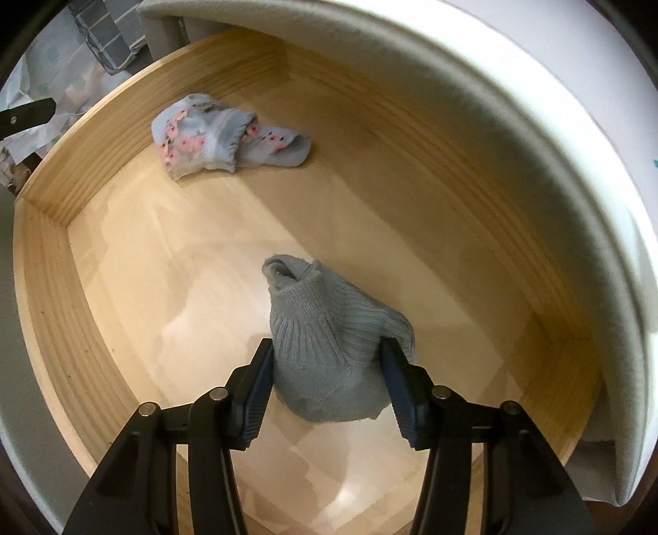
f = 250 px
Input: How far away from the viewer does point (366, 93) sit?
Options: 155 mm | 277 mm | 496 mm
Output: 155 mm
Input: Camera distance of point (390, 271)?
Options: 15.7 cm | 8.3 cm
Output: 15.7 cm
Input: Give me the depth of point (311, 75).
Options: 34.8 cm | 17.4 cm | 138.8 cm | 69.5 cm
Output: 17.4 cm
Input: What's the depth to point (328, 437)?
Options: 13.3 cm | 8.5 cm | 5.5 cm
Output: 13.3 cm
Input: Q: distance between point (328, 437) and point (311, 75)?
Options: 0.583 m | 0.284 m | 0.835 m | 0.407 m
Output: 0.284 m
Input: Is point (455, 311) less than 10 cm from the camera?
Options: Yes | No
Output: No
